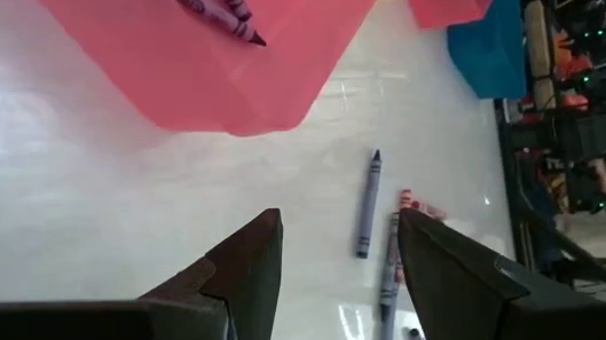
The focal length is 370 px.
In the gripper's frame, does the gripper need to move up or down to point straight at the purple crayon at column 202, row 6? Up
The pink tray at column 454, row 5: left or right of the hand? Right
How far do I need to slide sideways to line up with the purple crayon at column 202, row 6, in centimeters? Left by 6.8 cm
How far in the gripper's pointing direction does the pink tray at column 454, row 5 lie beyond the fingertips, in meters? Around 0.368 m
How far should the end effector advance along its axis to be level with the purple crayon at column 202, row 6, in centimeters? Around 12.7 cm
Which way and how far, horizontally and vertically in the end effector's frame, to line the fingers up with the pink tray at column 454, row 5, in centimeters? Right by 16.1 cm, up by 8.0 cm
